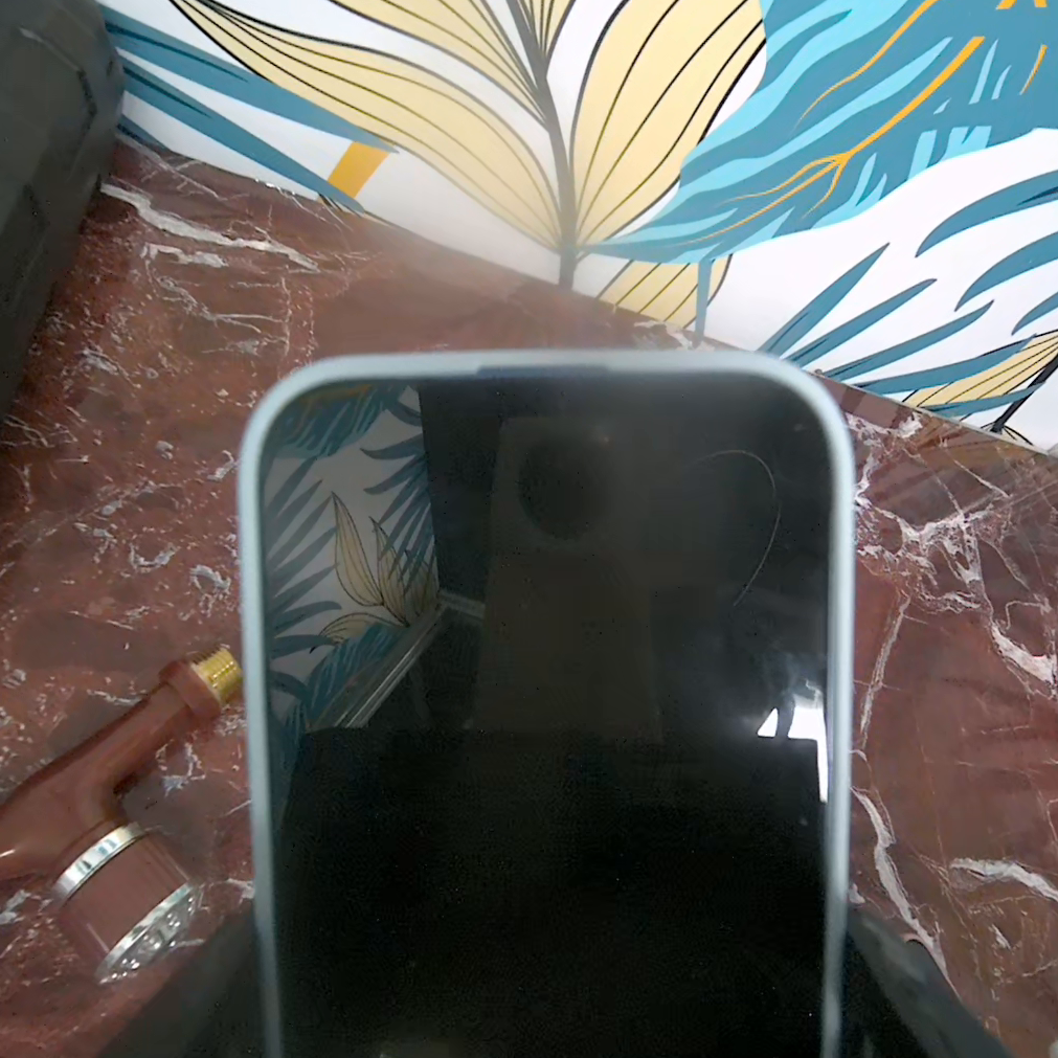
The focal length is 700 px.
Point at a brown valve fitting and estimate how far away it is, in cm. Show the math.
Position in the image: (55, 833)
Edge pixels: (51, 762), (124, 974)
Size in pixels = √((124 − 51)² + (974 − 762)²) = 224 px
Physical size ≈ 7.0 cm
Distance = focal length × physical size ÷ size in pixels = 700 × 7.0 ÷ 224 = 21.9 cm
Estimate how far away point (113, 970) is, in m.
0.218
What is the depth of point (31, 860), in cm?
22.8
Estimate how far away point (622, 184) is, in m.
0.426
